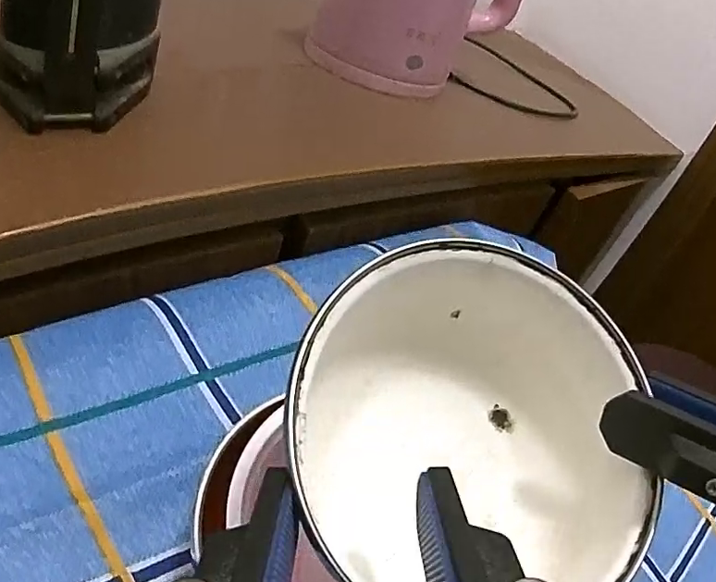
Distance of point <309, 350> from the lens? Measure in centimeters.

12.8cm

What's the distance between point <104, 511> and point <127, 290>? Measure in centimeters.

13.8cm

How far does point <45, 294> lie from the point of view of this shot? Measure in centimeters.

26.6cm

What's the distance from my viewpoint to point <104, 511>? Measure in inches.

7.8in

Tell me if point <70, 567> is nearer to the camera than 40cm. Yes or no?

Yes

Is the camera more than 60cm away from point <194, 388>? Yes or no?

No

